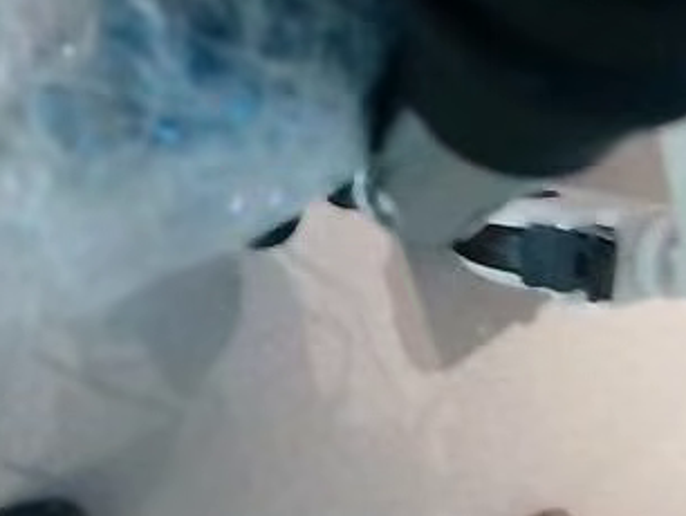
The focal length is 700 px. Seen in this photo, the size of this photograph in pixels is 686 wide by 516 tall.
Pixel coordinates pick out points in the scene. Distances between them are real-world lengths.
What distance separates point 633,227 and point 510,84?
433 mm

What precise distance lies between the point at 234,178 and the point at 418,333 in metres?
0.507

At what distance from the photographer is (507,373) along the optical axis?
71.6 cm

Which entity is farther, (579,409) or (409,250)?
(579,409)

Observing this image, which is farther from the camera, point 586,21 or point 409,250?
point 409,250

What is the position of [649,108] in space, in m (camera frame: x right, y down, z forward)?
(0.037, -0.018, 0.093)

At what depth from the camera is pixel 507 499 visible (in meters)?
0.751

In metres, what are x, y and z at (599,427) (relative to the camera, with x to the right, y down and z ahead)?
(0.266, 0.179, 0.806)

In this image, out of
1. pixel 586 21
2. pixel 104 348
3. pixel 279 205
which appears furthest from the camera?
pixel 104 348

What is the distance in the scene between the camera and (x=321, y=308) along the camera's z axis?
58.4 centimetres

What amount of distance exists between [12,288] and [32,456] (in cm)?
38.1

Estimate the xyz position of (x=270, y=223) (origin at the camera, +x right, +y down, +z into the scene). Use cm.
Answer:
(-1.8, -0.9, 17.0)

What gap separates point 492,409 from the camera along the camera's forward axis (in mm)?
713

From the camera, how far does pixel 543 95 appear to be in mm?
93

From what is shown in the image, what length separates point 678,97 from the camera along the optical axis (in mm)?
91

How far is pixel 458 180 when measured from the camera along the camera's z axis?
16.9 centimetres

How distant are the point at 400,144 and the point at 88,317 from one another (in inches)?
14.50

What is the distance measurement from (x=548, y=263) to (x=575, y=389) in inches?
12.57

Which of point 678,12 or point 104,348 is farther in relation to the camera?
point 104,348

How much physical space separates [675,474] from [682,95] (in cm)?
91.5

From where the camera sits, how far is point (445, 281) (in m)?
0.650

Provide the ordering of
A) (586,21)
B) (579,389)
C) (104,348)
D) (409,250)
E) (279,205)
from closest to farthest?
(586,21) → (279,205) → (104,348) → (409,250) → (579,389)

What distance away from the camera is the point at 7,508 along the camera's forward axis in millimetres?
473
